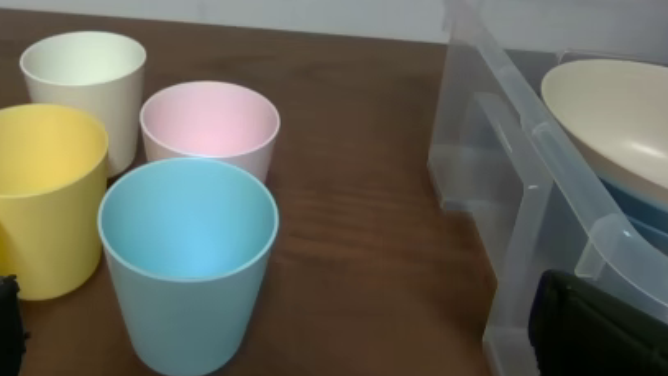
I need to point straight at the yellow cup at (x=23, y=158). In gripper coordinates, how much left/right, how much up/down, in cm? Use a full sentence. To center the yellow cup at (x=23, y=158) on the tool axis, the gripper moves 13.5 cm to the left and 8.1 cm down.
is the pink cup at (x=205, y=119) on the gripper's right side nope
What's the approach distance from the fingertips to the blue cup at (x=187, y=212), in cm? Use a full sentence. Along where the gripper points, the separation between its tips and the blue cup at (x=187, y=212) is 15.2 cm.
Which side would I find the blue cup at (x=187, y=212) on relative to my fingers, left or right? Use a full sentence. Aligning the TCP with the blue cup at (x=187, y=212) requires a shift to the left.
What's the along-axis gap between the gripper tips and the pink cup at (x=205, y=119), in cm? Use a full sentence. In the gripper's forward direction, the gap from the tips to the pink cup at (x=205, y=119) measures 22.8 cm.
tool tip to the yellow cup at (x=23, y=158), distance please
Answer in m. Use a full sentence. The yellow cup at (x=23, y=158) lies roughly 0.242 m from the fingertips.
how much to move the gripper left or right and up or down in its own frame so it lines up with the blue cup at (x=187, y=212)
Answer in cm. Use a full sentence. The in-plane displacement from the gripper axis to the blue cup at (x=187, y=212) amounts to 4.0 cm to the left and 9.3 cm down.
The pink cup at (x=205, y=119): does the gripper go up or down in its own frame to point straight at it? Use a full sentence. To aim directly at the pink cup at (x=205, y=119), the end effector must shift, in its own frame, down.
